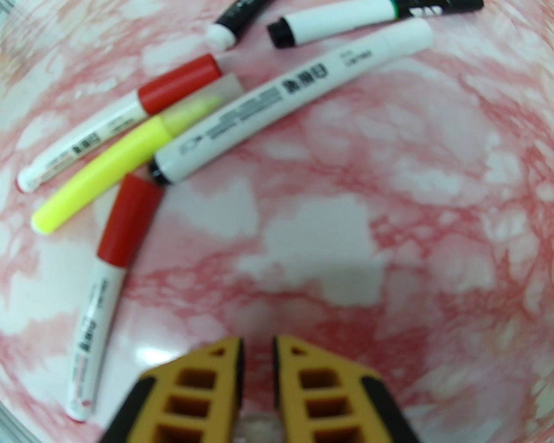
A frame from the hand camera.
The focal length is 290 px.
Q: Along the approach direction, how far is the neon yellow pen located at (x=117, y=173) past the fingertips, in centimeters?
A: Approx. 5.4 cm.
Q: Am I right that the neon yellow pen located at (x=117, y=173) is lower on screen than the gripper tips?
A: No.
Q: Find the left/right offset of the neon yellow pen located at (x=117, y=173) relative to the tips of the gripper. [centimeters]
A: 6.6 cm to the left, approximately.
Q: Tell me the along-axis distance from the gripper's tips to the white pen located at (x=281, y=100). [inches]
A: 2.0 in more.
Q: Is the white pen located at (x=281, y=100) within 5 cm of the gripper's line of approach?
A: No
